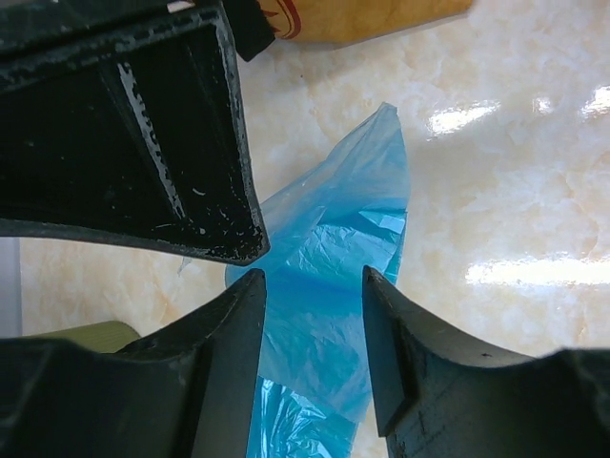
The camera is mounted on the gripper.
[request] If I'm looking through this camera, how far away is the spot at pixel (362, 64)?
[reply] 33.1 cm.
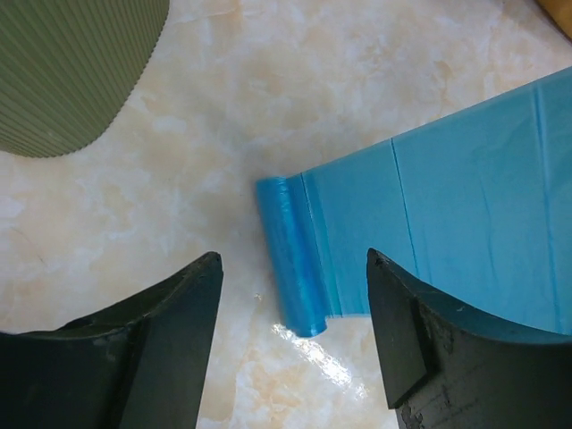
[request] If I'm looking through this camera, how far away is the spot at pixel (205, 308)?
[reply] 12.1 cm.
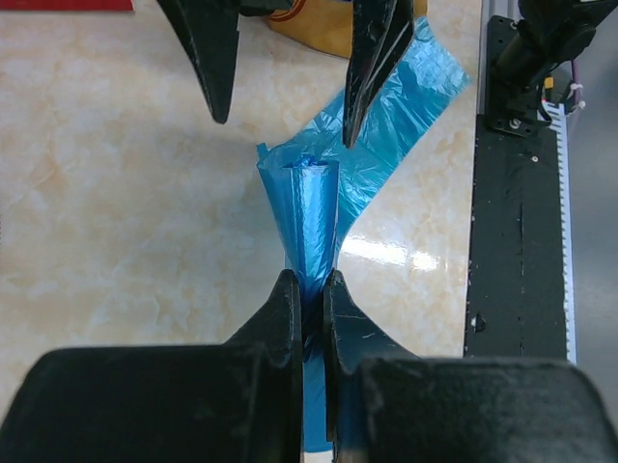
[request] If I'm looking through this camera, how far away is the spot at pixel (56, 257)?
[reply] 35.2 cm.
